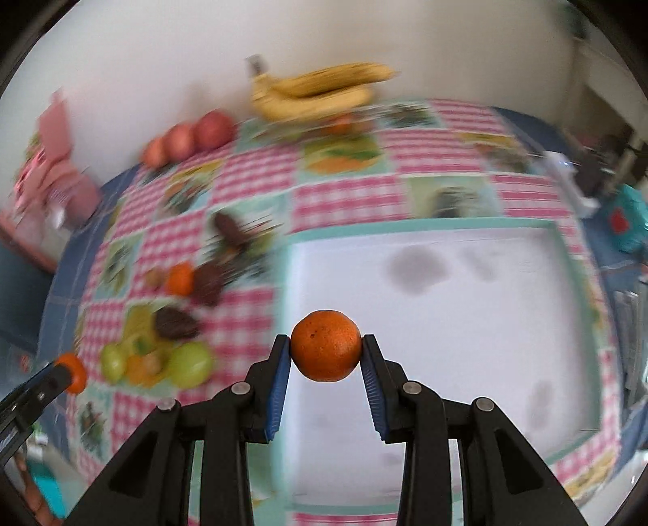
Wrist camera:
(1) Is the orange at pixel (325,342)'s width under 1 cm?
Solution: no
(2) i need the depth for the white tray at pixel (478,306)
Solution: roughly 18.9 cm
